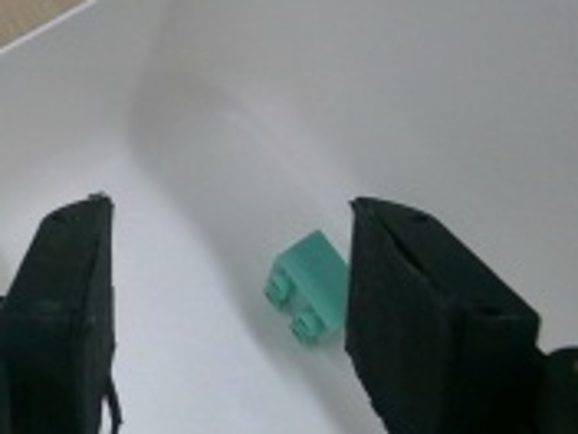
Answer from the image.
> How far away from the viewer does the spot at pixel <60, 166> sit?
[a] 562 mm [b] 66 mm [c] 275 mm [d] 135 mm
c
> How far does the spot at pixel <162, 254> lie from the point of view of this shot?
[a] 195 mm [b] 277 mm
b
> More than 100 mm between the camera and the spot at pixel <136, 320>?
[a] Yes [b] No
a
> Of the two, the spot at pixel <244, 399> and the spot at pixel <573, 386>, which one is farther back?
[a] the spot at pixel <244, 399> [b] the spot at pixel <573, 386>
a
